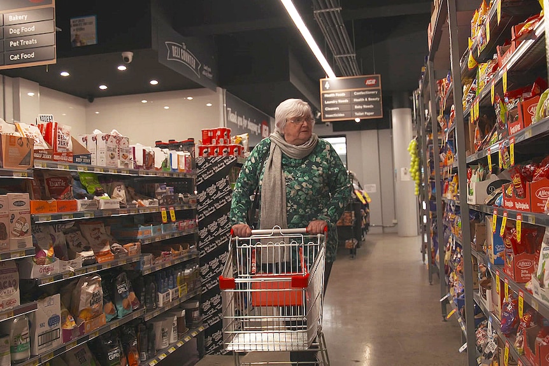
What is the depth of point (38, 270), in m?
2.701
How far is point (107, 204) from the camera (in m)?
3.354
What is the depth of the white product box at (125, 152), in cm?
362.3
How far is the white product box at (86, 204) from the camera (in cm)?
313.9
